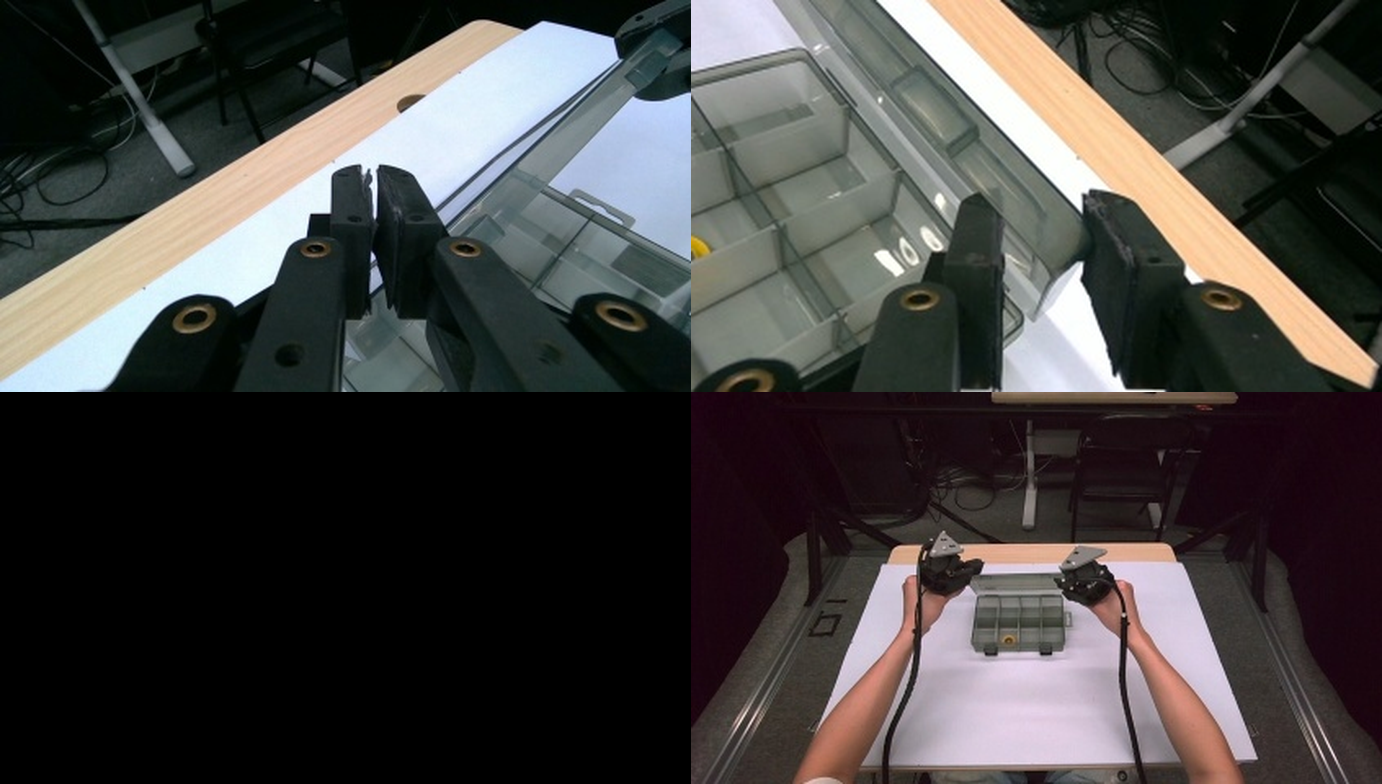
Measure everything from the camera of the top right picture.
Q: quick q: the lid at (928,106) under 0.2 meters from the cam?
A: yes
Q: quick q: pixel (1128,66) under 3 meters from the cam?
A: yes
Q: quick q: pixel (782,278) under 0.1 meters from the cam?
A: no
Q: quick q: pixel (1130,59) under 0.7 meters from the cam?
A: no
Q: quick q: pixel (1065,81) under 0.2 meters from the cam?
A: no
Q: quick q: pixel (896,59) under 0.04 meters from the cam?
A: no
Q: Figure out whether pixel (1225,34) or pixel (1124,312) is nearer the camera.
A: pixel (1124,312)
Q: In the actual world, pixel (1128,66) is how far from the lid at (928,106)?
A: 1.659 meters
